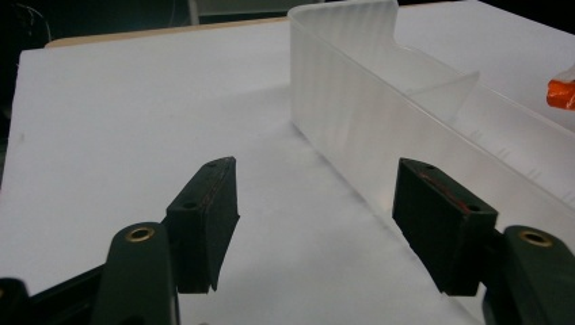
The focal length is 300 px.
Input: Depth estimate for the surface at (278, 72), please.
Output: 33.3cm
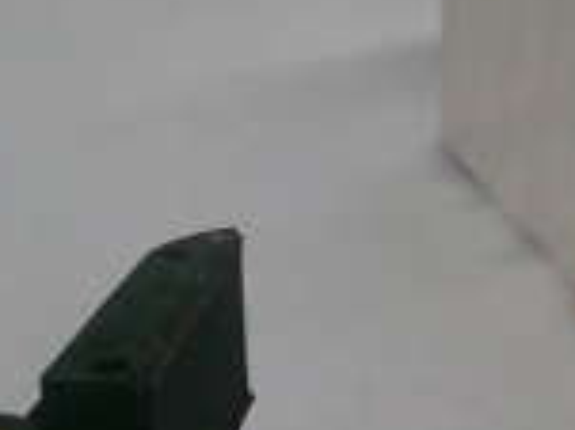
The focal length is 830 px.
Input: Depth estimate for the surface at (36, 188), please.
Output: 26.1cm
